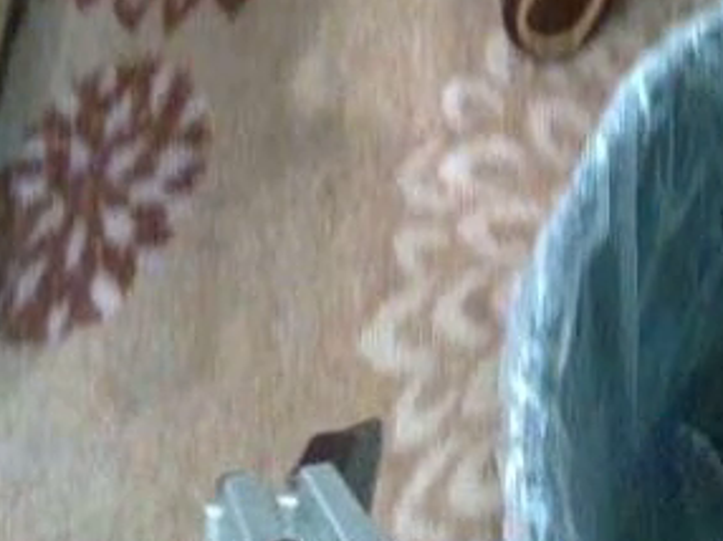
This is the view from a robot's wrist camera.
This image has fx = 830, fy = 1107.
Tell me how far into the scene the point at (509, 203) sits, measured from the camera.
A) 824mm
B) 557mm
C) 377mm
B)
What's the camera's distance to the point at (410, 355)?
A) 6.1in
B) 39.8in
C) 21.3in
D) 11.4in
C)
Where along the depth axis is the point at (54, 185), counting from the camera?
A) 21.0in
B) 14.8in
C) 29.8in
C)
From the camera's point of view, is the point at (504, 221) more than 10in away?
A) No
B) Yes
B)
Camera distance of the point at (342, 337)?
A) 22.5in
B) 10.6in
A)
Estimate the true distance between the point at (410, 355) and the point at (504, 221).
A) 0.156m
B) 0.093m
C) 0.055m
B)
